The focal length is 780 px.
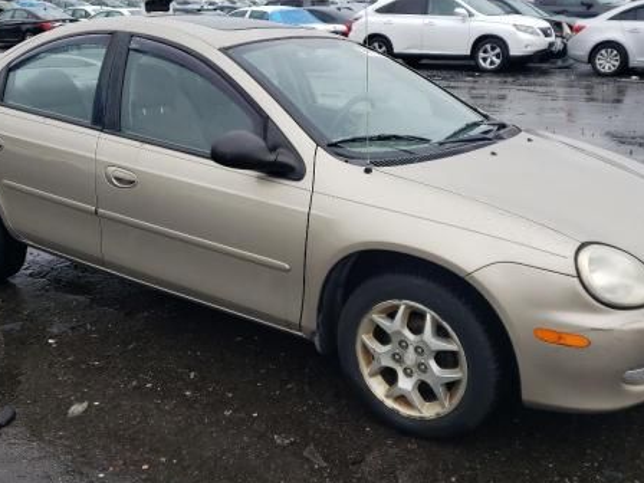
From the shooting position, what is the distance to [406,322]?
3.13m

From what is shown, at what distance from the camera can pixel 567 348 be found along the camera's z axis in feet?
9.18

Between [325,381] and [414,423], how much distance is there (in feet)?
2.08

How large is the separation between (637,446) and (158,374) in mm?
2134

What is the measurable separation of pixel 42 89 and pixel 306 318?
6.96ft

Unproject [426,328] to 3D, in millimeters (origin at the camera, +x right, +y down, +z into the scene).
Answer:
(406, 338, 3062)

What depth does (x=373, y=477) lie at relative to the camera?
2.97 m

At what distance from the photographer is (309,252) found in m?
3.25

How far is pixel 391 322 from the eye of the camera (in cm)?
316

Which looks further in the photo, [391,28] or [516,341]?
[391,28]

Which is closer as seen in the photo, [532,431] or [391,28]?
[532,431]

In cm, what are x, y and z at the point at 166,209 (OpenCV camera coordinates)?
(-72, -15, 364)

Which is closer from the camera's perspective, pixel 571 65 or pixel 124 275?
pixel 124 275

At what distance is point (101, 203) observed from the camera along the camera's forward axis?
391 cm

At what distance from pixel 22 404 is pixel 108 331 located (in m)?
0.76

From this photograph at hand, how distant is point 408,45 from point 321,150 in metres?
14.8

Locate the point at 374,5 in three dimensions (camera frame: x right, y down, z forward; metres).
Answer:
(1.26, -5.68, 18.68)

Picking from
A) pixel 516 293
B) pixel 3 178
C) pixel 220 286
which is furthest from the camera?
pixel 3 178

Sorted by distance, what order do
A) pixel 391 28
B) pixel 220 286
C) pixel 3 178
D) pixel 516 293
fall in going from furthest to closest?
pixel 391 28, pixel 3 178, pixel 220 286, pixel 516 293

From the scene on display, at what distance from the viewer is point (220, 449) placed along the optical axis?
10.4ft

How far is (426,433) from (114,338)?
1.82 meters

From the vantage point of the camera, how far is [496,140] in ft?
12.7

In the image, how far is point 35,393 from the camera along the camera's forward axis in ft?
11.9
